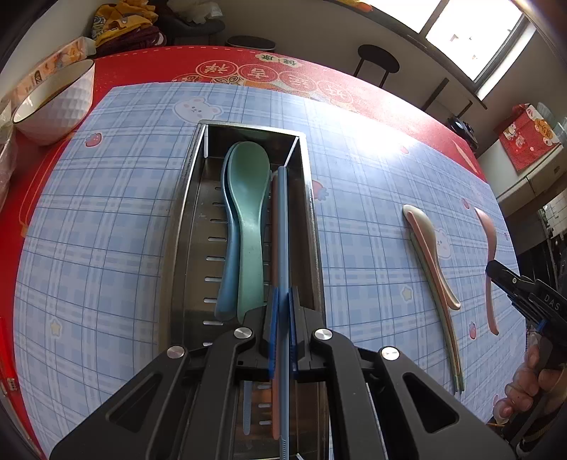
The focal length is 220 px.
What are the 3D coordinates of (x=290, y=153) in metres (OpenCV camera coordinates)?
(0.008, -0.078, 0.196)

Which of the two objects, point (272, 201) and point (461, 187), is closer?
point (272, 201)

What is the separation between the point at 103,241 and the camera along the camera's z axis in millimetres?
137

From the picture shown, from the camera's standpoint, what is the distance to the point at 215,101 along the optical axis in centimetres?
23.8

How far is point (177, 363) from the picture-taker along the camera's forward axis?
0.059 metres

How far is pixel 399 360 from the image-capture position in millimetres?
60

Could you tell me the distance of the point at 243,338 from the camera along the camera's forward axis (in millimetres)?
76

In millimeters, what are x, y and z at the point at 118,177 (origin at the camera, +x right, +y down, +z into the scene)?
(-158, -56, 163)

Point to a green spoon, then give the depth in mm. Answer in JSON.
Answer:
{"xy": [248, 198], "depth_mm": 167}

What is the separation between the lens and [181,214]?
12.5cm

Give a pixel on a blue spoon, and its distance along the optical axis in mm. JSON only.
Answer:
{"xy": [224, 283], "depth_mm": 137}

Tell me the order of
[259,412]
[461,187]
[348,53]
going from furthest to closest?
[348,53] > [461,187] > [259,412]

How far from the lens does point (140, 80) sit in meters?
0.231

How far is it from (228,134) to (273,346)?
0.170m

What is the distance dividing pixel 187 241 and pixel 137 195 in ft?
0.242

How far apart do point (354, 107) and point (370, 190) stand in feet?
0.652

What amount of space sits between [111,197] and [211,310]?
0.138 meters

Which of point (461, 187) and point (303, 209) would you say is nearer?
point (303, 209)

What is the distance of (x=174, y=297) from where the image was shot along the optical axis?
0.362 ft

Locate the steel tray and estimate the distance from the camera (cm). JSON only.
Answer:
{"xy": [184, 219], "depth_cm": 13.1}

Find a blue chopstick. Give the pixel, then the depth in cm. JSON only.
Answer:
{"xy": [282, 226], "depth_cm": 14.5}
